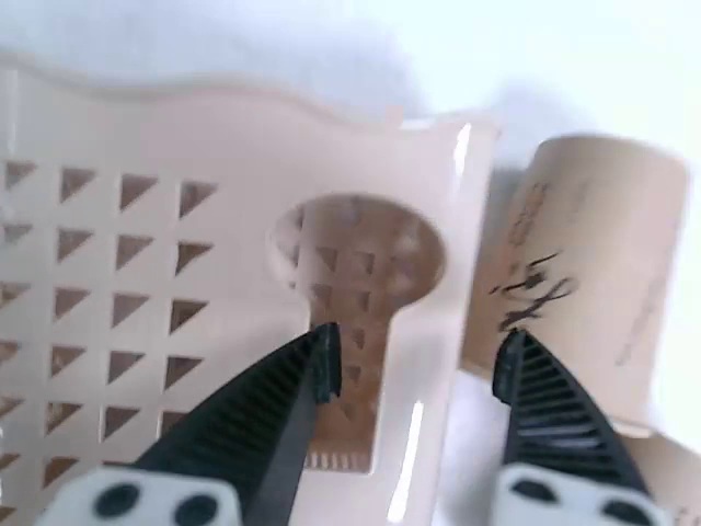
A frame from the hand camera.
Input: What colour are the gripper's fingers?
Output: The gripper's fingers are black.
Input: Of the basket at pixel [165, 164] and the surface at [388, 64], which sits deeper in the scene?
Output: surface at [388, 64]
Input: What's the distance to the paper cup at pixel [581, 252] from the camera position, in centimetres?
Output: 15.6
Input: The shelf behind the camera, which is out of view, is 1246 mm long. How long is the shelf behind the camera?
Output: 1246 mm
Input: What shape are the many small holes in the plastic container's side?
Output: The small holes are triangles set out in neat rows.
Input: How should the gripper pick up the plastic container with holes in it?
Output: Close the fingers on its thin side wall and lift it gently, keeping it level.
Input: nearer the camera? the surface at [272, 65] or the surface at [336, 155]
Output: surface at [336, 155]
